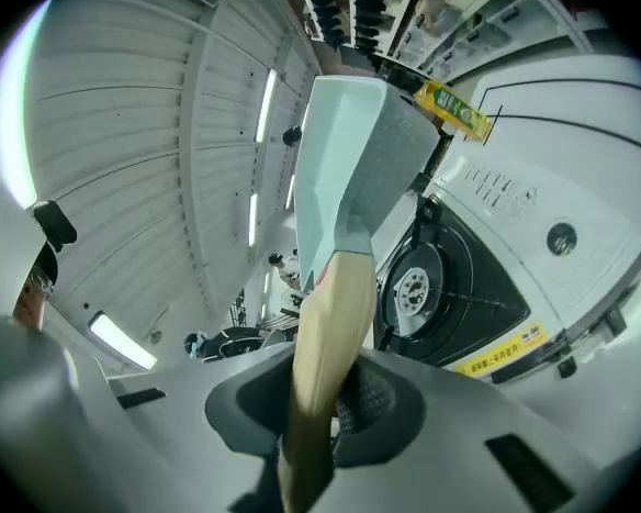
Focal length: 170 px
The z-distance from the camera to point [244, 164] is 3.05 m.
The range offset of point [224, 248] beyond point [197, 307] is 0.57 m.
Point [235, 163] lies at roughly 2.76 m from the camera.
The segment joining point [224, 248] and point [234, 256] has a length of 0.59 m.
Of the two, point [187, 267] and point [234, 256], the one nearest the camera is point [187, 267].
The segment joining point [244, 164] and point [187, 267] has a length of 2.33 m.
